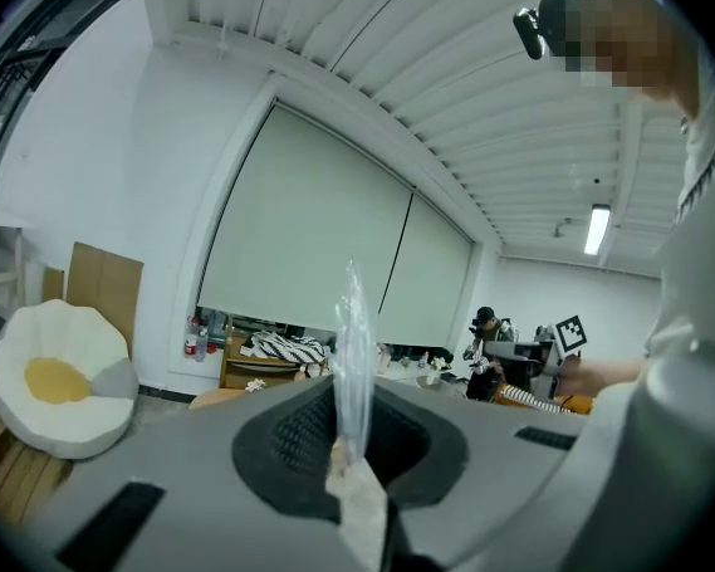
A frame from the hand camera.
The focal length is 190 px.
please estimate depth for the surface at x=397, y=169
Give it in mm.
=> Approximately 1905 millimetres.
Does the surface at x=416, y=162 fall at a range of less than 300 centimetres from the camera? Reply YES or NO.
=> YES.
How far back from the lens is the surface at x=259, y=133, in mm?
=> Approximately 1173 millimetres.
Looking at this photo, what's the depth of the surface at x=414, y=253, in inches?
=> Approximately 90 inches.
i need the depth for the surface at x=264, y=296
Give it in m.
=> Approximately 1.45 metres.
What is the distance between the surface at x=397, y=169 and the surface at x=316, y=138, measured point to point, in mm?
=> Approximately 951 millimetres.
